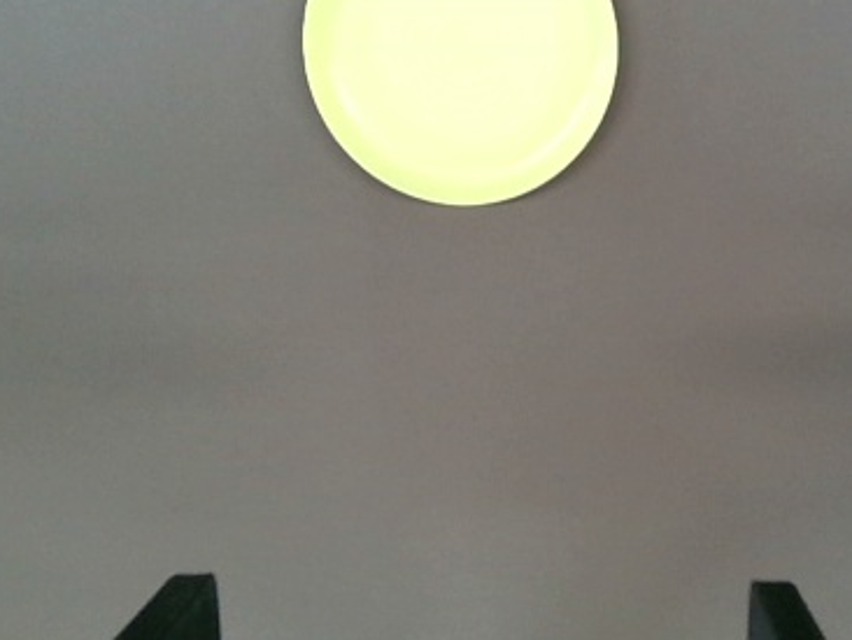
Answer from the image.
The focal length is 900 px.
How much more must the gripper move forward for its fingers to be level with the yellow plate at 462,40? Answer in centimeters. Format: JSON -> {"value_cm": 39.8}
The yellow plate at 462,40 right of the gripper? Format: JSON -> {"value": false}
